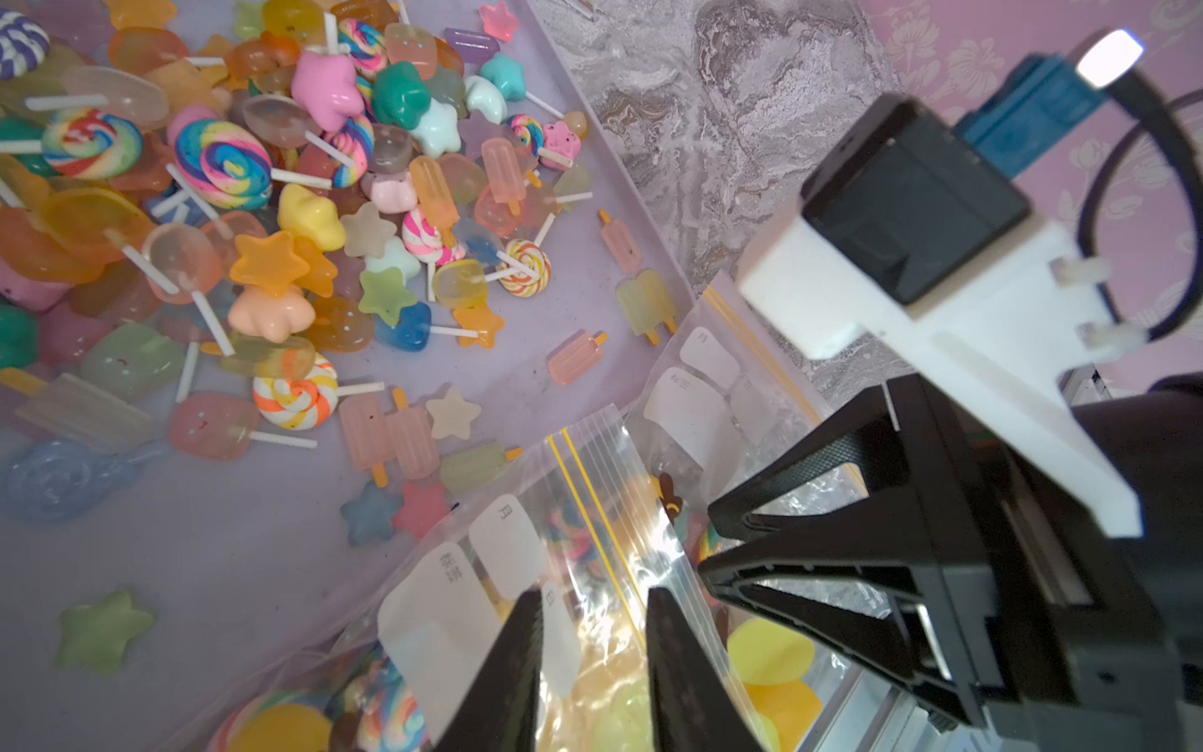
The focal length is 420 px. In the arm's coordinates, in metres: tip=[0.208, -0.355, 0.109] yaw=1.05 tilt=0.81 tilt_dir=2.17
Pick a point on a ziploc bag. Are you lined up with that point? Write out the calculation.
Ziploc bag: pixel (566, 528)
Going straight down, the gripper lands at: (542, 572)
Offset right in the image ~ 0.009 m
Offset up in the image ~ 0.012 m
Image right, in the arm's axes = (cos(yaw), sin(yaw)) = (cos(1.05), sin(1.05)) = (0.498, 0.867)
Image up, in the arm's axes = (-sin(yaw), cos(yaw)) = (-0.867, 0.498)
Move = offset right * image right + offset up * image up = 0.009 * (0.498, 0.867) + 0.012 * (-0.867, 0.498) = (-0.006, 0.014) m
New position = tip + move = (0.208, -0.355) + (-0.006, 0.014) = (0.202, -0.341) m
Distance to move = sqrt((-0.006)**2 + 0.014**2) = 0.015 m
Lined up (within 0.02 m)? 0.015 < 0.02, so yes
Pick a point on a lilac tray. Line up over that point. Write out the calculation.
Lilac tray: pixel (223, 541)
Going straight down, the gripper lands at: (542, 572)
Offset right in the image ~ -0.098 m
Offset up in the image ~ 0.008 m
Image right, in the arm's axes = (cos(yaw), sin(yaw)) = (cos(1.05), sin(1.05)) = (0.498, 0.867)
Image up, in the arm's axes = (-sin(yaw), cos(yaw)) = (-0.867, 0.498)
Move = offset right * image right + offset up * image up = -0.098 * (0.498, 0.867) + 0.008 * (-0.867, 0.498) = (-0.056, -0.081) m
New position = tip + move = (0.208, -0.355) + (-0.056, -0.081) = (0.152, -0.436) m
Distance to move = sqrt((-0.056)**2 + (-0.081)**2) = 0.098 m
Lined up already (within 0.02 m)? 0.098 >= 0.02, so no
